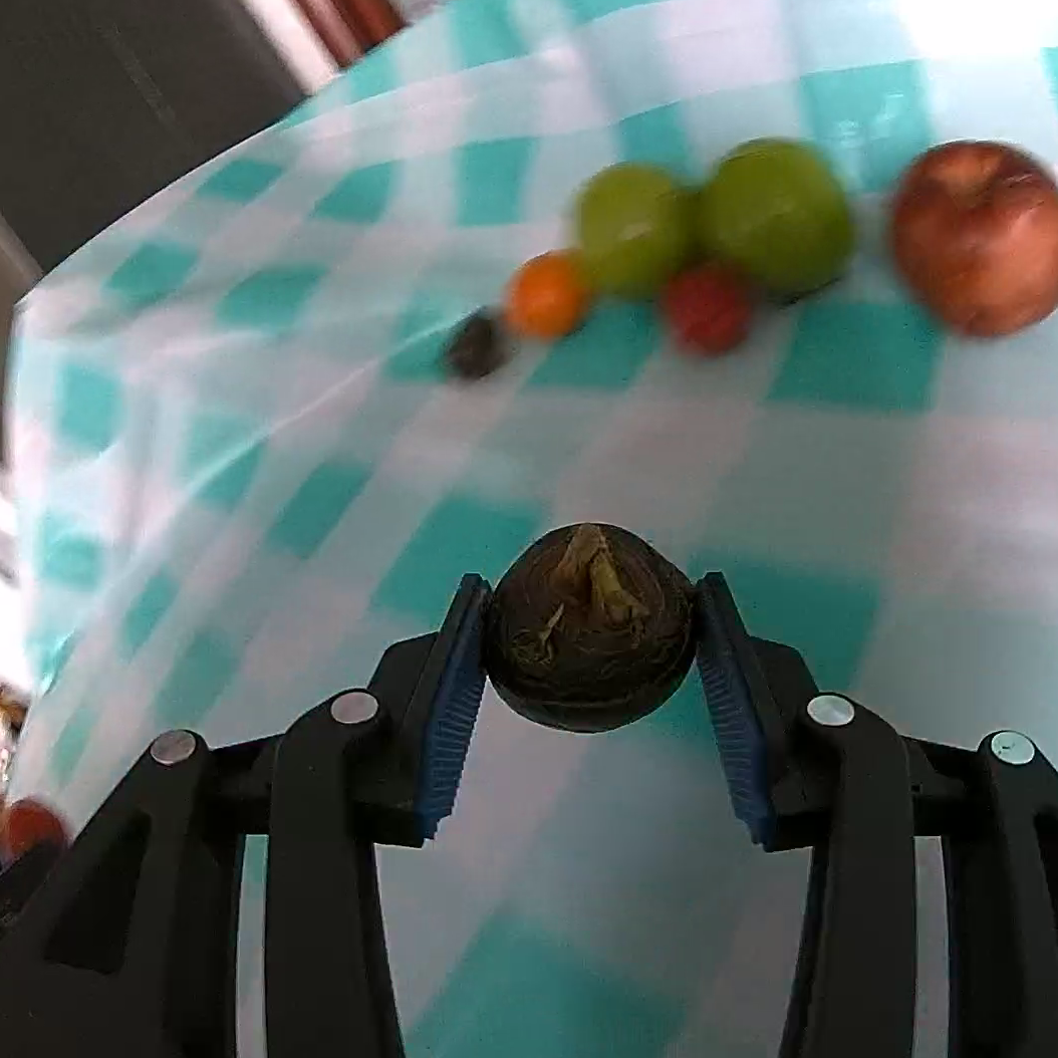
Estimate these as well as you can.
**If you measured from the camera, would the dark round fruit seen at 591,643 or the red apple seen at 985,237 be closer? Answer in a sentence.**
For the dark round fruit seen at 591,643 versus the red apple seen at 985,237, closer to the camera is the dark round fruit.

**Is the small red fruit seen at 707,312 more than 1.8 centimeters wide, edge to edge?**
yes

**Depth reading at the small red fruit seen at 707,312? Answer in a sentence.**
The camera sees the small red fruit seen at 707,312 at a depth of 22.1 centimeters.

